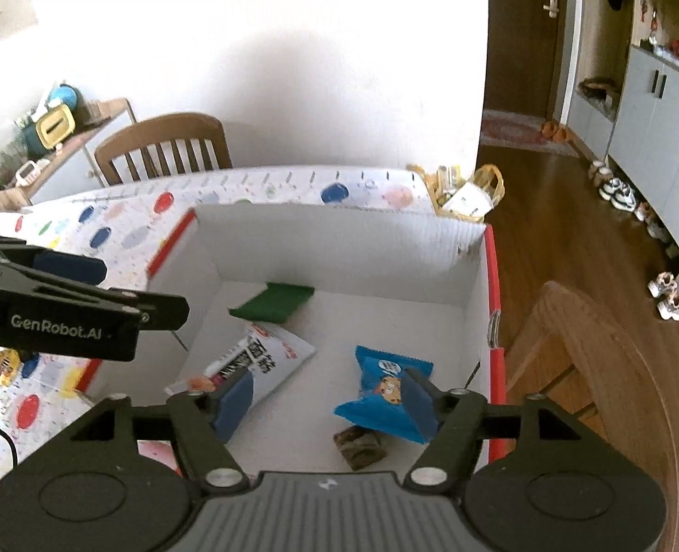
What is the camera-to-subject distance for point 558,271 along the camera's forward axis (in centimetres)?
131.1

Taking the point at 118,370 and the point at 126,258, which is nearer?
the point at 118,370

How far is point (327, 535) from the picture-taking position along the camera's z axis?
4.1cm

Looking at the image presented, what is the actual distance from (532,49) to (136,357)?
2.929m

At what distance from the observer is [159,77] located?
0.986 m

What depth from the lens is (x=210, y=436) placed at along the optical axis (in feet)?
0.218

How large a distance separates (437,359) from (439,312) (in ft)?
0.170

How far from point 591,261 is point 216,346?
166.1 centimetres

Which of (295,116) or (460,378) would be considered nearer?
(460,378)

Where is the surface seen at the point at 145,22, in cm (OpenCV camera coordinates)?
(-64.9, -88.3, 81.8)

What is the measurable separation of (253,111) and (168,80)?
0.349 meters

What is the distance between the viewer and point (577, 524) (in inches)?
1.38

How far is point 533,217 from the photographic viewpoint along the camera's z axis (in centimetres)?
155.1

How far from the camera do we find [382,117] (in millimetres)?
1089

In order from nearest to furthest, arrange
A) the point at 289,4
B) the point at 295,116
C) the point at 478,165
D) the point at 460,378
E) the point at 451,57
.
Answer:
1. the point at 460,378
2. the point at 289,4
3. the point at 451,57
4. the point at 295,116
5. the point at 478,165

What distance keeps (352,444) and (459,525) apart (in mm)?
207

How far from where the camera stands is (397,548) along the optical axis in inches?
1.49

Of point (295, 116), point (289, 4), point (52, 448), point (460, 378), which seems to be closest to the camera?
point (52, 448)

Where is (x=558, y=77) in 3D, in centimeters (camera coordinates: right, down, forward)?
(171.0, -156.1, 199.3)

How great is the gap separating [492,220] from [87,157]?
1.704 metres

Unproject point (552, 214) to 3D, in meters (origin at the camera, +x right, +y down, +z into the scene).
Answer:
(1.117, -0.335, 1.565)

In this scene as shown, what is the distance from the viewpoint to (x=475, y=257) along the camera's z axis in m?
0.285

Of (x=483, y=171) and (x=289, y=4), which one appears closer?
(x=289, y=4)
